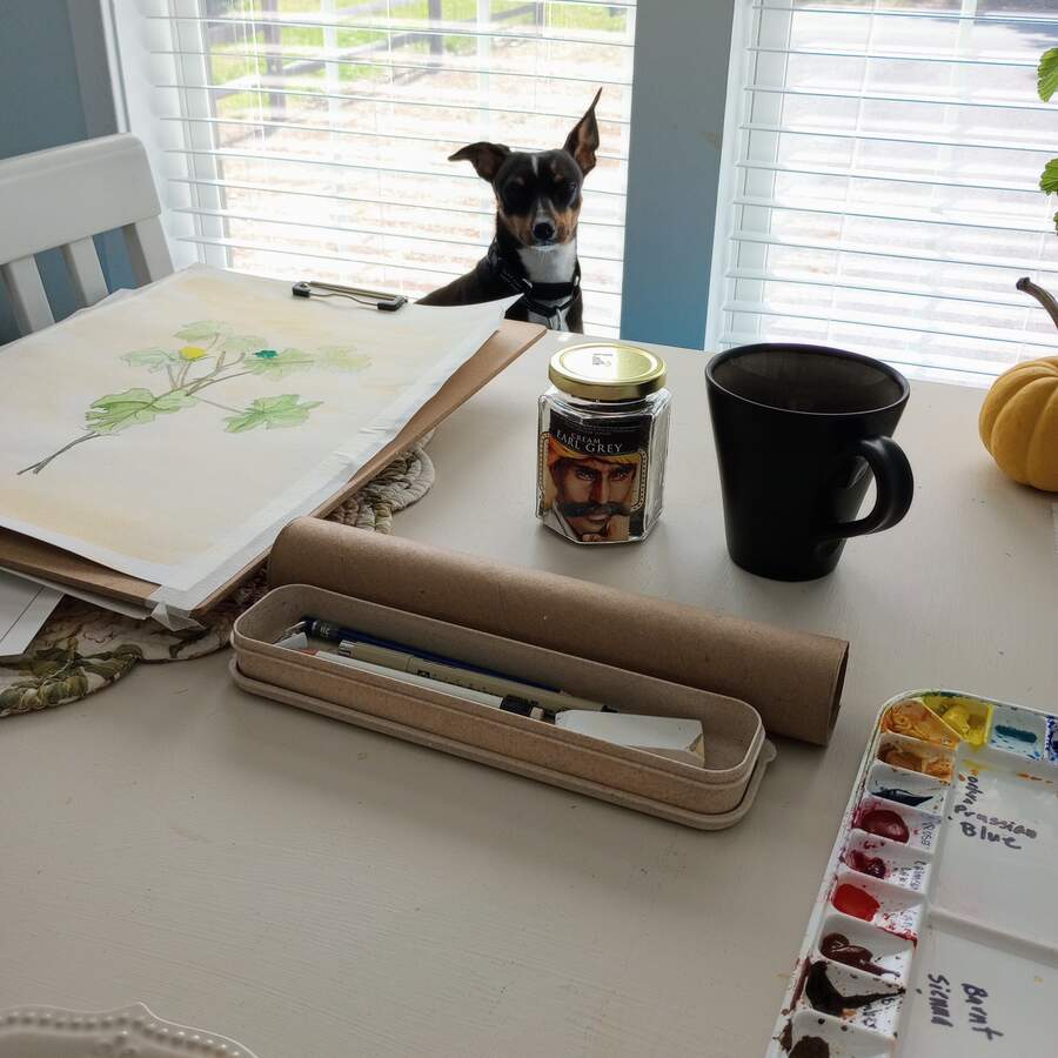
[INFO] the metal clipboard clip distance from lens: 1199 mm
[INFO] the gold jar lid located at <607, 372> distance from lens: 911 mm
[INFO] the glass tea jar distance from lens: 909 mm
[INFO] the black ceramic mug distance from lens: 864 mm
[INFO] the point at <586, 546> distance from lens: 953 mm
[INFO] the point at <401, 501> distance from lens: 989 mm
